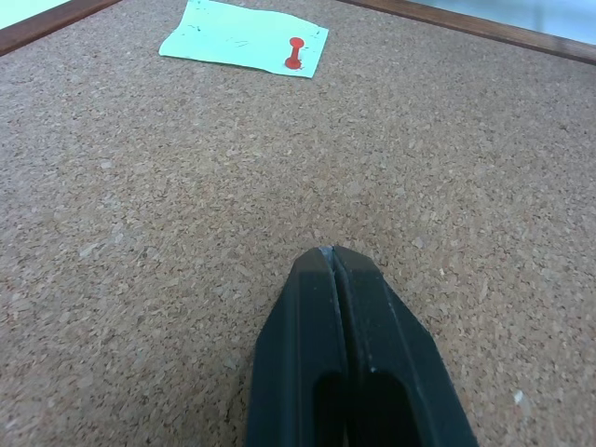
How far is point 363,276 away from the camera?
8.5 cm

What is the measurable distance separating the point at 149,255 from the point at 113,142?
0.179 ft

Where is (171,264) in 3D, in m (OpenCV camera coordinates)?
(-0.035, 0.011, 0.104)

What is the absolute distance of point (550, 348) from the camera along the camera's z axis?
0.093 meters

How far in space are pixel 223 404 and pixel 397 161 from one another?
98 millimetres

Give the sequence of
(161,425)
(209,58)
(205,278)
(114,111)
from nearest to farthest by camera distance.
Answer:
(161,425)
(205,278)
(114,111)
(209,58)

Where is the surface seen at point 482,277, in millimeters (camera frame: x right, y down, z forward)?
(54, 15, 105)

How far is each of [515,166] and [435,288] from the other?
0.219 ft

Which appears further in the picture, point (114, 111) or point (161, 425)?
point (114, 111)

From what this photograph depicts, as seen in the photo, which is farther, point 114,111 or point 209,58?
point 209,58

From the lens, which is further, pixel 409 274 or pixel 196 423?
pixel 409 274

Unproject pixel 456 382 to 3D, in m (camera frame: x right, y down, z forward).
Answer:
(0.038, 0.037, 0.087)

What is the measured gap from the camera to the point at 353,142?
5.49 inches

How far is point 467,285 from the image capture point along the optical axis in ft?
0.340

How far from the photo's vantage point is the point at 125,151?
0.131m

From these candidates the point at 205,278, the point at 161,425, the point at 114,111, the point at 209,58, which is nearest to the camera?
the point at 161,425

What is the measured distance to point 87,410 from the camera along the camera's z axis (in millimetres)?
80

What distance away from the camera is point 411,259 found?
108 mm

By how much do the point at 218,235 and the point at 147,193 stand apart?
0.098ft

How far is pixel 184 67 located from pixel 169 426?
0.148 meters

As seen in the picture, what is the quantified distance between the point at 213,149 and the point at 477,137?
0.103 meters

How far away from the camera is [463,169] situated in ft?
0.435

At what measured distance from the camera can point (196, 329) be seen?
92 mm
